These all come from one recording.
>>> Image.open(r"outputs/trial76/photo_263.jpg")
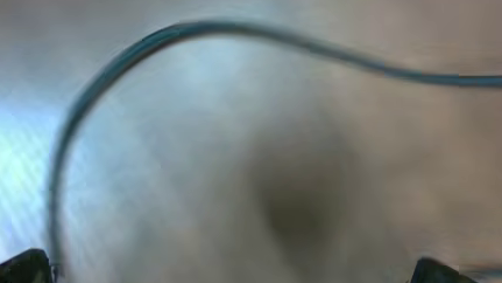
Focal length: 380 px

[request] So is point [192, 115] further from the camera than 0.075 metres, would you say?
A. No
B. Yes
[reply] B
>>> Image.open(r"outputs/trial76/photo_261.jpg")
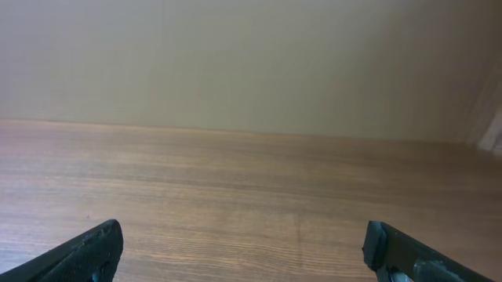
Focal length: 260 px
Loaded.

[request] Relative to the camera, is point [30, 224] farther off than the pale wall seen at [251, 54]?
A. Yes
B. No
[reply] B
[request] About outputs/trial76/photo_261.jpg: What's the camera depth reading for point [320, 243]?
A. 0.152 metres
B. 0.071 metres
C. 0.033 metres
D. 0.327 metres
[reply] D
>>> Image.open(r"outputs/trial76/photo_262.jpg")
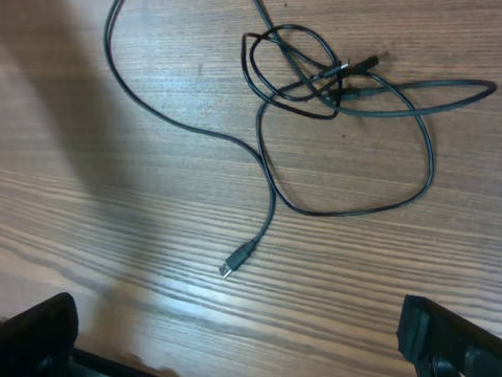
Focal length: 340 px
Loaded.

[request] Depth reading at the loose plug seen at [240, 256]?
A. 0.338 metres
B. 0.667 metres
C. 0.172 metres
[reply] A
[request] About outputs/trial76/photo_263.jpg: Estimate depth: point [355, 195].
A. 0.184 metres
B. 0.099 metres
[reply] A
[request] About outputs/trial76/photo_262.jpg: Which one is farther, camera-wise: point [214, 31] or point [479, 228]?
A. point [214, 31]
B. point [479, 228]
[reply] A
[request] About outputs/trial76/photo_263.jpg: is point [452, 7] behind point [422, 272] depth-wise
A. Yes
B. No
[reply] A
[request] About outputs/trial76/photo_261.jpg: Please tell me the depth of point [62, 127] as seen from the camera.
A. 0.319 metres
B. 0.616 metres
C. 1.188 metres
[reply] B
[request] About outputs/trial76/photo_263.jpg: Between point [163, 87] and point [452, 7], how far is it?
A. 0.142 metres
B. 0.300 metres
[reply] A
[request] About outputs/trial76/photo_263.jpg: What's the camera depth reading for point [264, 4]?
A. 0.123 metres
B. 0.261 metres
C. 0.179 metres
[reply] C
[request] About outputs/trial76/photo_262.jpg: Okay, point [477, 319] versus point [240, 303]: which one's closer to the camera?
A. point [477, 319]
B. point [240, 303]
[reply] A
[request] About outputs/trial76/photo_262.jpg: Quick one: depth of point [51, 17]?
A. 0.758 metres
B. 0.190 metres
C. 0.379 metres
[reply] C
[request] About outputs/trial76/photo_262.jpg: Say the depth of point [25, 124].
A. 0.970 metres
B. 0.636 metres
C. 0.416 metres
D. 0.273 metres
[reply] C
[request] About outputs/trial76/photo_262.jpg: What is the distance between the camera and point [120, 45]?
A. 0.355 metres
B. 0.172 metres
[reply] A
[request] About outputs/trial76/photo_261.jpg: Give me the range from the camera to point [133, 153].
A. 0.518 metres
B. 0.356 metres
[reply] A
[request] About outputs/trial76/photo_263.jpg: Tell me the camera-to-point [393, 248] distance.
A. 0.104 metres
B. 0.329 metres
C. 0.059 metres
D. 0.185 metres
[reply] D
